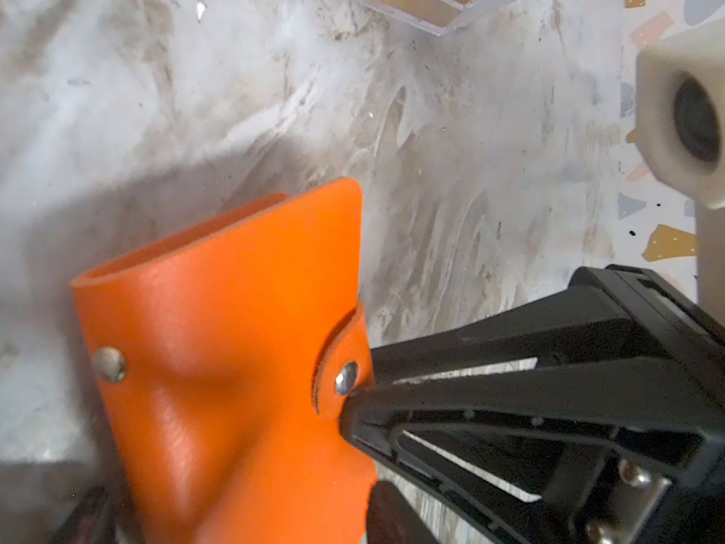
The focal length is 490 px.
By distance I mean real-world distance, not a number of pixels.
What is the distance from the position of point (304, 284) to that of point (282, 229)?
0.052 ft

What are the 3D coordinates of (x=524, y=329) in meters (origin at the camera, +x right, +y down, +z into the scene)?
(0.045, 0.015, 0.162)

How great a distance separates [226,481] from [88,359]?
0.036m

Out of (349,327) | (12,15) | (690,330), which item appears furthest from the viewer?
(690,330)

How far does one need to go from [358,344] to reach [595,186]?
42.5cm

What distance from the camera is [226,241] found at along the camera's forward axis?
9.0cm

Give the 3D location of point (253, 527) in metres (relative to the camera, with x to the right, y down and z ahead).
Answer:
(-0.024, 0.052, 0.107)

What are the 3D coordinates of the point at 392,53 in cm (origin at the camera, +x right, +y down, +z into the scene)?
(0.9, -7.3, 17.8)

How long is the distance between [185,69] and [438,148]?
134 millimetres

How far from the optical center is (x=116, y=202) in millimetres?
88

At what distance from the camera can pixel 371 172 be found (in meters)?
0.171

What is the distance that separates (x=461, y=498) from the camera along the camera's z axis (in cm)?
15.0

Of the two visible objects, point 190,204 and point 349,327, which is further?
point 349,327

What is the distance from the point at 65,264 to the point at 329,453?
8.6 centimetres

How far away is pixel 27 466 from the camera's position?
7.7 centimetres

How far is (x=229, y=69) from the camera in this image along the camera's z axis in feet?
0.369

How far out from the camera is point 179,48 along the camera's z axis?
0.324 feet

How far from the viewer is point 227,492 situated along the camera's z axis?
0.099 metres

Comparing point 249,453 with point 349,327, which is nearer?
point 249,453

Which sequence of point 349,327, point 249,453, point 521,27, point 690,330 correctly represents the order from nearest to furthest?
1. point 249,453
2. point 349,327
3. point 690,330
4. point 521,27

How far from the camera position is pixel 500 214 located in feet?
0.940

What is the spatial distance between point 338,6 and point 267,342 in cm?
10.2
